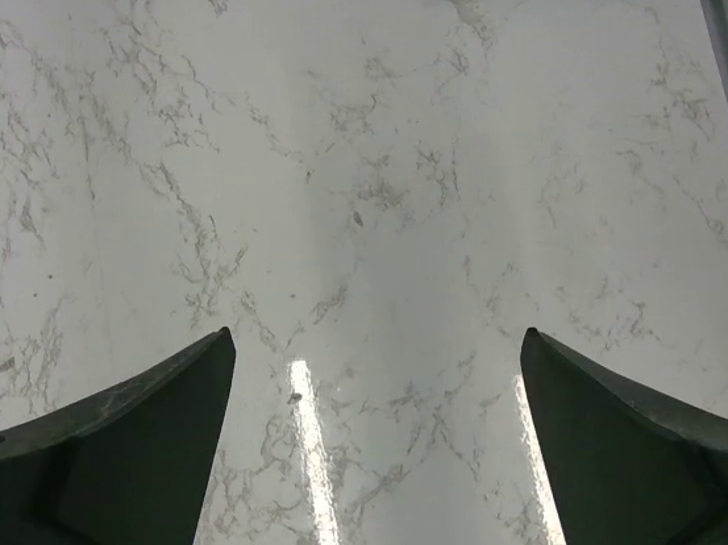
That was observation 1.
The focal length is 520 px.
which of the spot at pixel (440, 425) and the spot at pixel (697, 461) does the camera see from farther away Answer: the spot at pixel (440, 425)
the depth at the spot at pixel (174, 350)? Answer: 0.438 metres
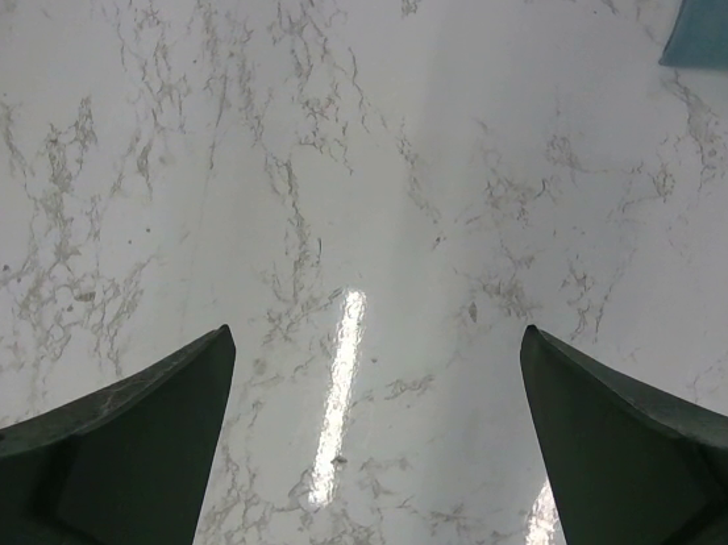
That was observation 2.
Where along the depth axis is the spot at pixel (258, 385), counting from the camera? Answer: 0.412 metres
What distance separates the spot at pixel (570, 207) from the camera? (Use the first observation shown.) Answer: 0.370 metres
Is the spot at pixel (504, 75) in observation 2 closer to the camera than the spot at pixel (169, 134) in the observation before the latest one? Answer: yes
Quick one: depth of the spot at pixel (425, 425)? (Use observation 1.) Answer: 0.384 metres
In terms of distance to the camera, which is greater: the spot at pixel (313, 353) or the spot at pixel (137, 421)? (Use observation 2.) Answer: the spot at pixel (313, 353)
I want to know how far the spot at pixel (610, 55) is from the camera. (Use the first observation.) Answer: 0.371 metres
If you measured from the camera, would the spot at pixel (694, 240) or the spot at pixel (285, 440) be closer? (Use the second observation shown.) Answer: the spot at pixel (694, 240)
